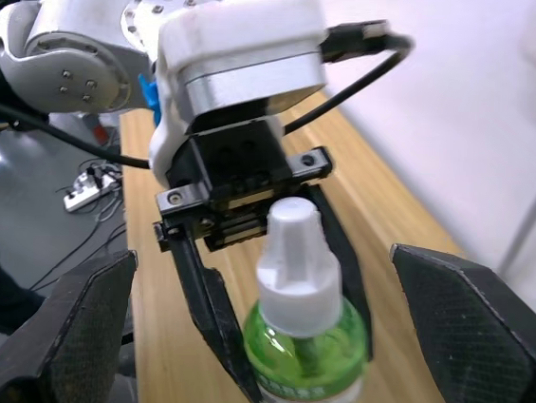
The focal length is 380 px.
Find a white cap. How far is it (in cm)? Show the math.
Location: (298, 269)
Edge pixels: (257, 267), (340, 267)
Size in pixels = 340 - 257 = 83 px
Actual size ≈ 2.4 cm
Distance = focal length · actual size / size in pixels = 380 · 2.4 / 83 = 11.0 cm
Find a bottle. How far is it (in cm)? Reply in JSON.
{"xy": [304, 336], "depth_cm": 11.5}
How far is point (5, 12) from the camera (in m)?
0.20
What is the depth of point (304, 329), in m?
0.11
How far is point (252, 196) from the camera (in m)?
0.15
